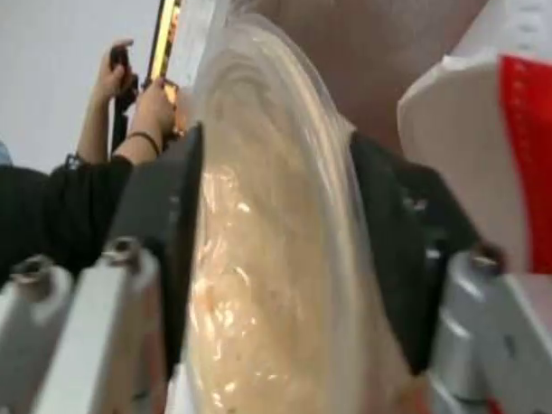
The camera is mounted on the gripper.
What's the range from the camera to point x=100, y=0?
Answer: 3.21 metres
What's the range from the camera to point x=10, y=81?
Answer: 2.85 metres
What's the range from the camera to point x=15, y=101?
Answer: 2.82 metres
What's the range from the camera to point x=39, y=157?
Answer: 2.71 metres
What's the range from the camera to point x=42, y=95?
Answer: 2.86 metres
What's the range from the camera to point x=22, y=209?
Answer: 0.69 metres
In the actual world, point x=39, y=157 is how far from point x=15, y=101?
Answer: 0.40 metres
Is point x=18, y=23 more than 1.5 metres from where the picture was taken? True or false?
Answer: true
